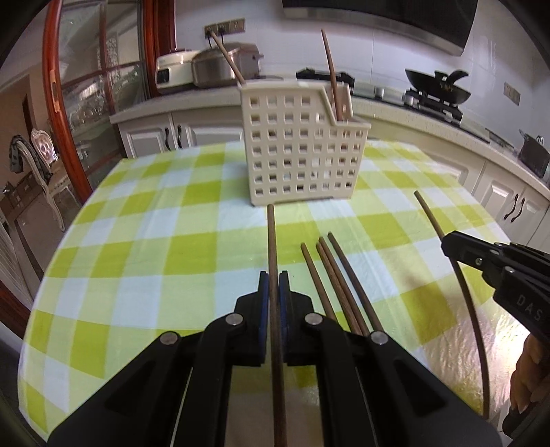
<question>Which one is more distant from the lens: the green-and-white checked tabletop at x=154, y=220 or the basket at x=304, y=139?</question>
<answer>green-and-white checked tabletop</answer>
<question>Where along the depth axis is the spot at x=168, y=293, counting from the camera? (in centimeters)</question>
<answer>17.6</answer>
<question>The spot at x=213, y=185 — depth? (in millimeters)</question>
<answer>310</answer>
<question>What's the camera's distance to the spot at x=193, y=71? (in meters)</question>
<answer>0.670</answer>
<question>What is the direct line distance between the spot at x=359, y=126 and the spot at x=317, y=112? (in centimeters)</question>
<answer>5.2</answer>
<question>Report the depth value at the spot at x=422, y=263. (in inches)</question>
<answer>7.7</answer>
